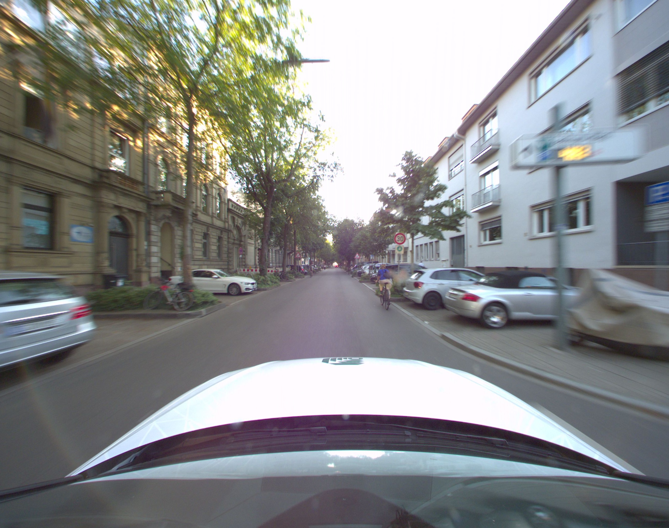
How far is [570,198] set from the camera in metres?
9.74

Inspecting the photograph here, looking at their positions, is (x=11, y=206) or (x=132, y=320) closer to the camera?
(x=132, y=320)

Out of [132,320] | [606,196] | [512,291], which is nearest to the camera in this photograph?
[512,291]

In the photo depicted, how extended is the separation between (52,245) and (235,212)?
16.5 m

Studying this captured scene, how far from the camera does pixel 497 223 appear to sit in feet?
46.6

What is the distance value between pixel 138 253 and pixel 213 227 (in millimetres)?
8616

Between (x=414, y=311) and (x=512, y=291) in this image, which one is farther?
(x=414, y=311)

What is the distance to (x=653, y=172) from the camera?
7253 millimetres

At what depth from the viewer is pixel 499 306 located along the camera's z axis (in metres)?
6.00

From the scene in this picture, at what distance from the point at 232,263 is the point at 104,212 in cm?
1422

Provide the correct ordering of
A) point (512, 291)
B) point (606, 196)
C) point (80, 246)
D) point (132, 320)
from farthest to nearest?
1. point (80, 246)
2. point (606, 196)
3. point (132, 320)
4. point (512, 291)

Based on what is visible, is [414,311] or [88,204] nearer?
[414,311]

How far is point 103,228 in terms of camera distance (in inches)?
449

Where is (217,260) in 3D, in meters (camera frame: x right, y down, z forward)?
(-10.91, -0.21, 22.47)

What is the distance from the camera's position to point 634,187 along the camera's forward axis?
8106 millimetres

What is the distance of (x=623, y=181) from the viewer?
26.5ft

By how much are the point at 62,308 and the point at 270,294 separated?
9.65 m

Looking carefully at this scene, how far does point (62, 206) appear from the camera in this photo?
392 inches

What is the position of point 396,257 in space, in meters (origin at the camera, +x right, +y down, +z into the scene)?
(8.59, -0.69, 37.40)

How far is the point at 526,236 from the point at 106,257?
19517mm

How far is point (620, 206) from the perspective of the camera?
8.17 metres

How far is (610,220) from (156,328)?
1407cm

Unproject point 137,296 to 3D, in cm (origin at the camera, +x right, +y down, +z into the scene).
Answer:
(-667, 112, 830)
